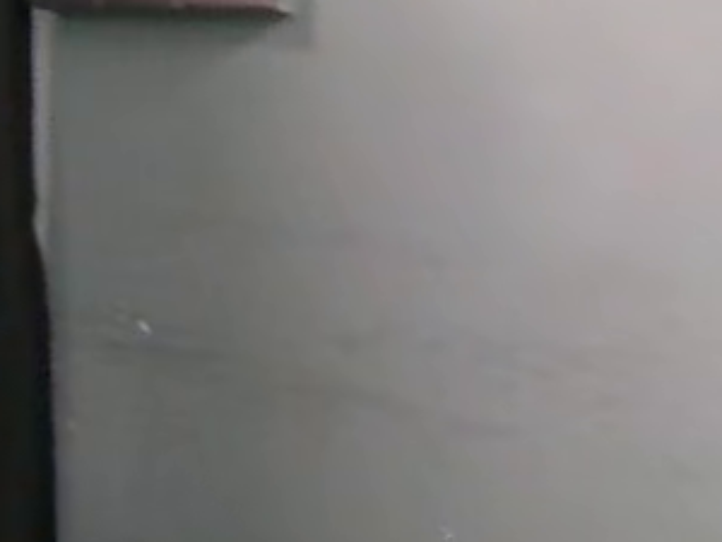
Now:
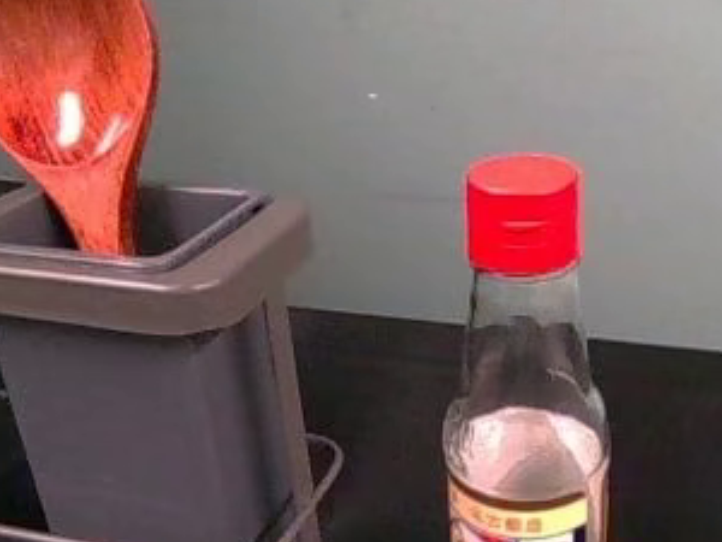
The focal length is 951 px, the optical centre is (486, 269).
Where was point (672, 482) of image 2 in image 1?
out of view
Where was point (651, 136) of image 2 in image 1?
out of view
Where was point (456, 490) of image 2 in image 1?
out of view
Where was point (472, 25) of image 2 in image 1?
[548, 482]
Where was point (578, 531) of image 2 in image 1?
out of view
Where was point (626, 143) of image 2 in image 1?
out of view
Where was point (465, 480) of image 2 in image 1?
out of view
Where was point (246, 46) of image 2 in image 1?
[330, 464]
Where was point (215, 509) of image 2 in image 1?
out of view
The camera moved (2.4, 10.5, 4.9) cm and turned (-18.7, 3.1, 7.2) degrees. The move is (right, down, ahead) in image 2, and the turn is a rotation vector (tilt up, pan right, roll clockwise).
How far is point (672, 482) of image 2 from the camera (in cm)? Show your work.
Match in image 1: out of view, so can't triangulate
Depth: about 38.9 cm
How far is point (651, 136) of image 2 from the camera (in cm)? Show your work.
Match in image 1: out of view, so can't triangulate
Depth: about 76.1 cm
